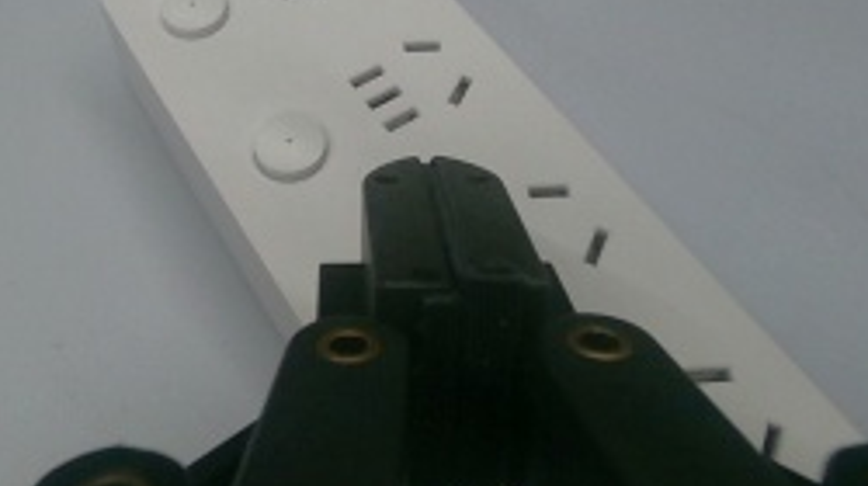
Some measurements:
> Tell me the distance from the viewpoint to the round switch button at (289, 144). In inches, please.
Estimated at 5.8 in.
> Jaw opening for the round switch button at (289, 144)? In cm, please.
That'd be about 1.4 cm.
